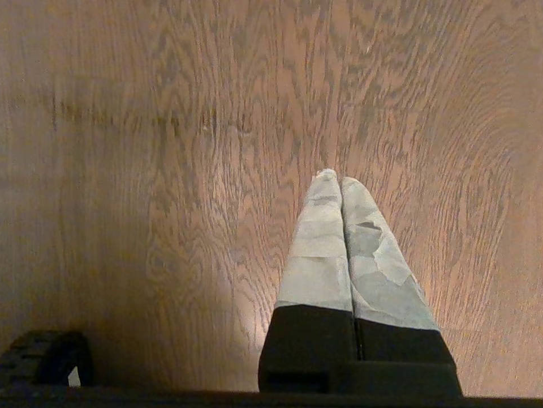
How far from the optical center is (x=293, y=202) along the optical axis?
52.4 cm

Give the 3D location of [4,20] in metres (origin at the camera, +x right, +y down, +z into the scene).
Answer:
(-0.342, -0.237, 0.501)

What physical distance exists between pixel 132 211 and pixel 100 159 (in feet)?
0.271

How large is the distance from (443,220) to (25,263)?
24.55 inches

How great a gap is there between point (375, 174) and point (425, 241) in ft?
0.424

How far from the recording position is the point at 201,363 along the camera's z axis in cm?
59.1

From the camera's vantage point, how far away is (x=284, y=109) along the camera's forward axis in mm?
499

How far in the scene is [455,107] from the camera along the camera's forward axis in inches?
19.04

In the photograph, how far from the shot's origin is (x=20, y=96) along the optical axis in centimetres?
52.1

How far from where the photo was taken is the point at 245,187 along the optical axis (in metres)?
0.526

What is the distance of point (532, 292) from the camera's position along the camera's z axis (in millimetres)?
536

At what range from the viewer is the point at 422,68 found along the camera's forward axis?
1.559 ft

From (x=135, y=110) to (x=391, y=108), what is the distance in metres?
0.349

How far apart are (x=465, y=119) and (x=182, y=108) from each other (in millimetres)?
390

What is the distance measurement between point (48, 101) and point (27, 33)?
8.6 cm

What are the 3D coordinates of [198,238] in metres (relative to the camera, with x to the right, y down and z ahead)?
(-0.106, 0.050, 0.547)

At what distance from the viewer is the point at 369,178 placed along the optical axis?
0.513 meters

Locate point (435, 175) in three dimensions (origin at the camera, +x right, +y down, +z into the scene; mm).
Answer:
(236, -40, 506)
